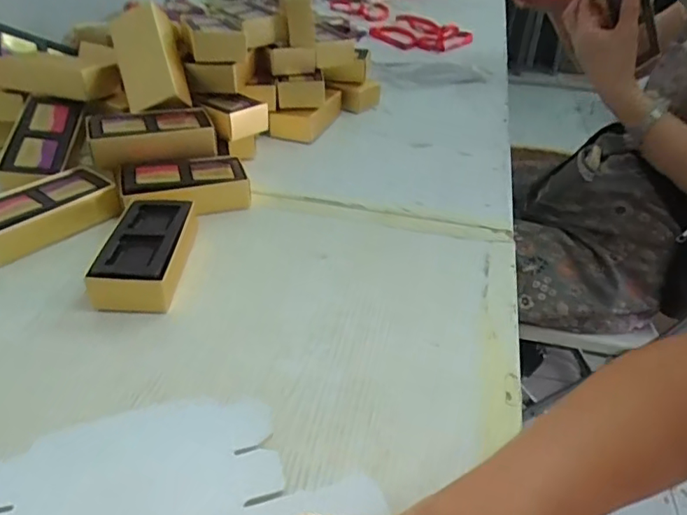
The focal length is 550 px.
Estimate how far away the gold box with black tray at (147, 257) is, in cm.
44.5
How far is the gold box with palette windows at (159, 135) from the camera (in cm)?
54.4
